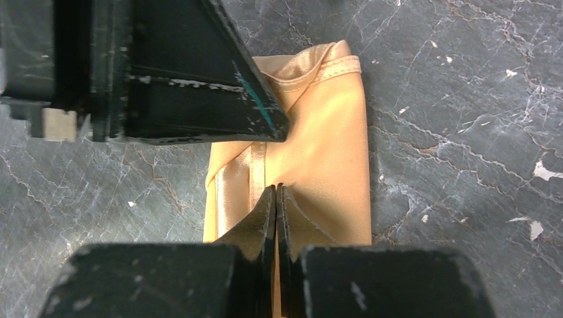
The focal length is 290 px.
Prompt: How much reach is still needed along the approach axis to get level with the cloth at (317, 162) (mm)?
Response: 10 mm.

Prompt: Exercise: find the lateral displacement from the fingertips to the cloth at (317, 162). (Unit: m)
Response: 0.021 m to the right.

